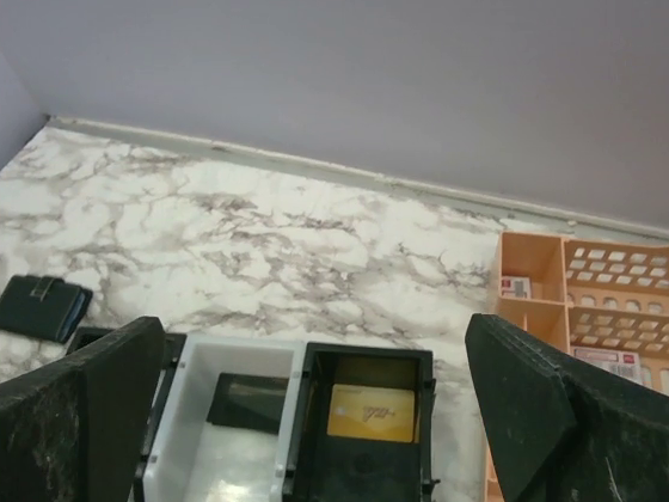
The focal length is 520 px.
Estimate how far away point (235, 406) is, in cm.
54.2
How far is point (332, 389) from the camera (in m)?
0.546
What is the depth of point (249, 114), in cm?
72.9
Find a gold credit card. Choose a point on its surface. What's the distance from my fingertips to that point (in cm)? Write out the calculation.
Where the fingertips would meet: at (315, 324), depth ≈ 14.9 cm
Gold credit card: at (368, 409), depth ≈ 53.1 cm
Ahead = object depth - fingertip depth = 53.1 - 14.9 = 38.2 cm
Right of the fingertips ≈ 3.6 cm
Down from the fingertips ≈ 13.4 cm
Total distance = sqrt(ahead^2 + right^2 + down^2) = sqrt(38.2^2 + 3.6^2 + 13.4^2) = 40.6 cm
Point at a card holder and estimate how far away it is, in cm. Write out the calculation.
Position in the image: (42, 305)
Opposite edges: (32, 337), (46, 277)
Span in pixels = sqrt((46 - 32)^2 + (337 - 277)^2) = 62 px
Actual span ≈ 7.6 cm
Depth = focal length * actual span / span in pixels = 520 * 7.6 / 62 = 63.7 cm
